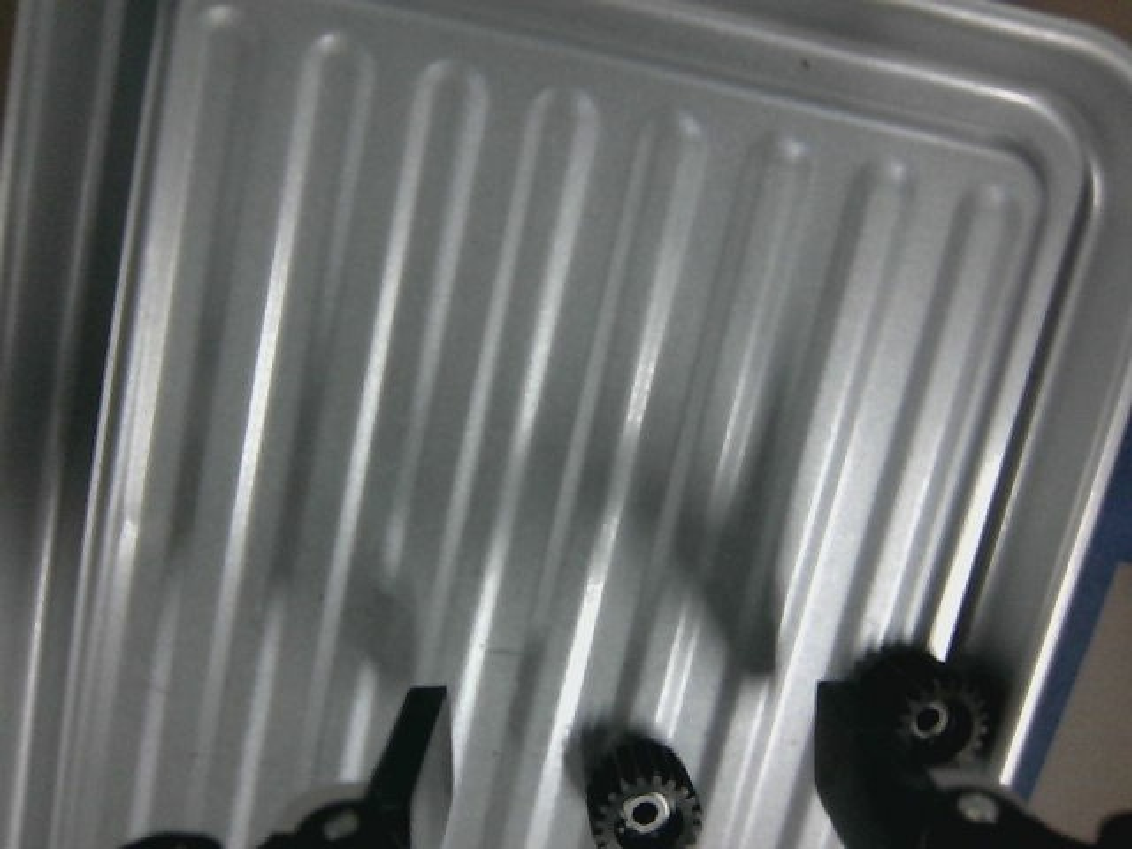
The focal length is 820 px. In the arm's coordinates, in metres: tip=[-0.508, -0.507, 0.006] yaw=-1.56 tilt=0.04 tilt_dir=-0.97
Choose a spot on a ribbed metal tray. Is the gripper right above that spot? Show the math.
Ribbed metal tray: pixel (595, 367)
Going straight down, the gripper lands at: (627, 708)
Offset right in the image ≈ -0.005 m
Offset up in the image ≈ 0.069 m
Image right, in the arm's axes = (cos(yaw), sin(yaw)) = (cos(-1.56), sin(-1.56)) = (0.011, -1.000)
Image up, in the arm's axes = (-sin(yaw), cos(yaw)) = (1.000, 0.011)
Move = offset right · image right + offset up · image up = -0.005 · (0.011, -1.000) + 0.069 · (1.000, 0.011) = (0.069, 0.006) m
Goal = tip + move = (-0.508, -0.507) + (0.069, 0.006) = (-0.439, -0.501) m
Length of the move = √(0.069² + 0.006²) = 0.069 m
Lined up (within 0.02 m)? 0.069 ≥ 0.02, so no
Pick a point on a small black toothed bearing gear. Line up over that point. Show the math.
Small black toothed bearing gear: pixel (642, 803)
Going straight down, the gripper lands at: (627, 708)
Offset right in the image ≈ 0.002 m
Offset up in the image ≈ -0.016 m
Image right, in the arm's axes = (cos(yaw), sin(yaw)) = (cos(-1.56), sin(-1.56)) = (0.011, -1.000)
Image up, in the arm's axes = (-sin(yaw), cos(yaw)) = (1.000, 0.011)
Move = offset right · image right + offset up · image up = 0.002 · (0.011, -1.000) + (-0.016) · (1.000, 0.011) = (-0.016, -0.002) m
Goal = tip + move = (-0.508, -0.507) + (-0.016, -0.002) = (-0.524, -0.509) m
Length of the move = √((-0.016)² + (-0.002)²) = 0.016 m
Lined up to begin with (within 0.02 m)? 0.016 < 0.02, so yes
